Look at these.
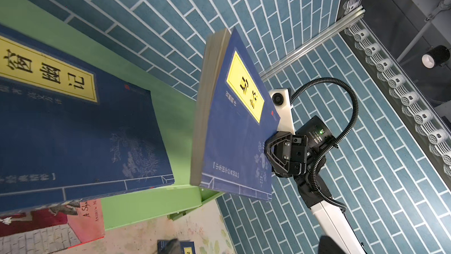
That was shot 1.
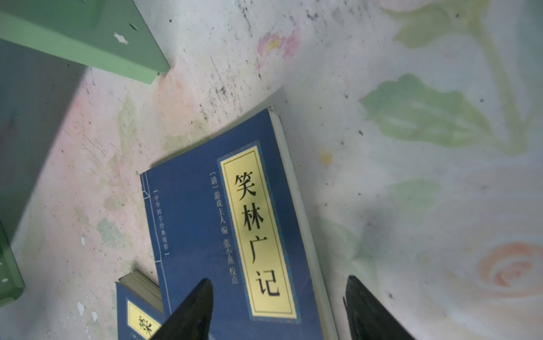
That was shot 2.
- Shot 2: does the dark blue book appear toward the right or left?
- Left.
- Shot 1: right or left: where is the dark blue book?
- Left.
